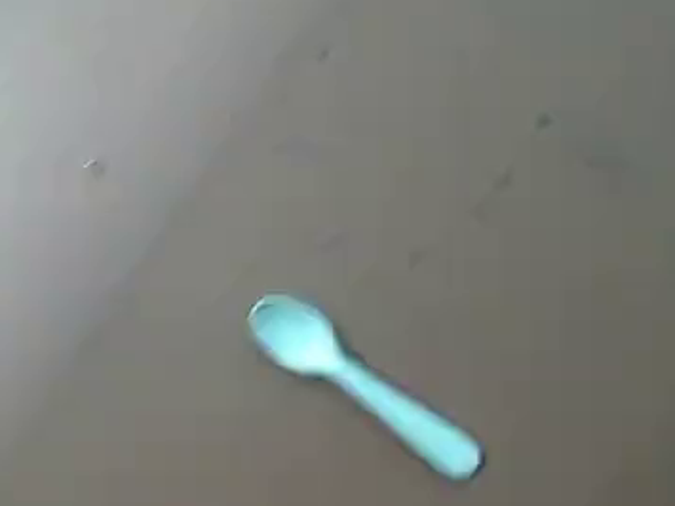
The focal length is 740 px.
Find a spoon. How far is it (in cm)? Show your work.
Position in the image: (362, 387)
Edge pixels: (252, 306), (483, 460)
Span in pixels = √((483 - 252)² + (460 - 306)²) = 278 px
Actual span ≈ 16.0 cm
Distance from the camera = focal length · actual span / span in pixels = 740 · 16.0 / 278 = 42.6 cm
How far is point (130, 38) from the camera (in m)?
0.397
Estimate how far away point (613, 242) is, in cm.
39.6
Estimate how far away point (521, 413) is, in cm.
41.8
